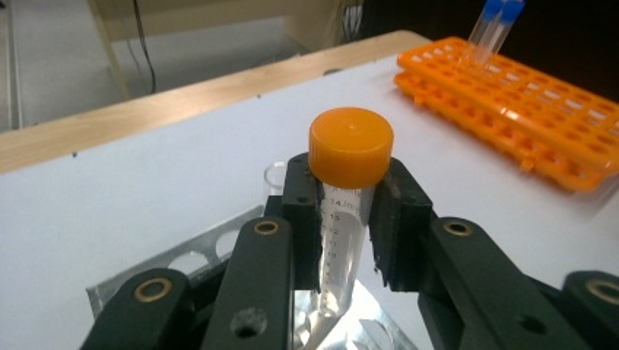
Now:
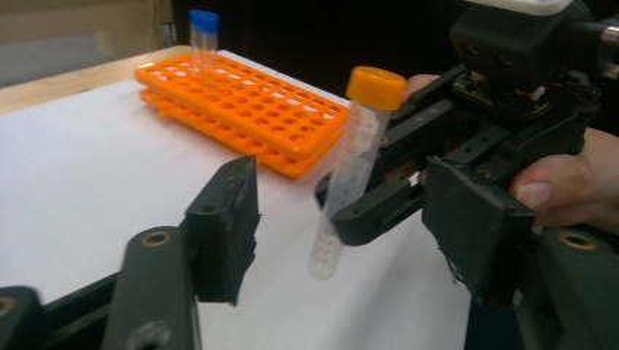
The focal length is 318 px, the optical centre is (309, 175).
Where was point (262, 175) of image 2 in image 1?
[528, 181]
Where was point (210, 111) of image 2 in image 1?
[482, 104]
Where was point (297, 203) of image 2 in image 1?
[579, 221]
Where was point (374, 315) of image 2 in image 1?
out of view
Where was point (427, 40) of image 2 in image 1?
out of view
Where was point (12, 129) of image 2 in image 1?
[297, 99]
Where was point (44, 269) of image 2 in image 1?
hidden
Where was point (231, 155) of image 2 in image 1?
[489, 153]
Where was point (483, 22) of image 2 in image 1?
out of view
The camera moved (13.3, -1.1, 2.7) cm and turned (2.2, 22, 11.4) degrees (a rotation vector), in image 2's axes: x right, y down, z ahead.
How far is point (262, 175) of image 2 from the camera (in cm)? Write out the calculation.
Same point in image 1: (528, 181)
Lens distortion: small
Corrected for the turn = (528, 181) rotated by (-2.2, -22, -11.4) degrees = (379, 166)
Disparity in x = 379 - 262 = 117 px
Pixels from centre = 379 - 309 = 70 px
Depth = (focal length * move right - pixels from centre * move ahead) / disparity = (318 * 13.3 - 70 * 2.7) / 117 = (4229.4 - 189) / 117 = 4040.4 / 117 = 34.5 cm
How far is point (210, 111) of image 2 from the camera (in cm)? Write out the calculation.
Same point in image 1: (482, 104)
Lens distortion: small
Corrected for the turn = (482, 104) rotated by (-2.2, -22, -11.4) degrees = (332, 106)
Disparity in x = 332 - 210 = 122 px
Pixels from centre = 332 - 309 = 23 px
Depth = (focal length * move right - pixels from centre * move ahead) / disparity = (318 * 13.3 - 23 * 2.7) / 122 = (4229.4 - 62.1) / 122 = 4167.3 / 122 = 34.2 cm
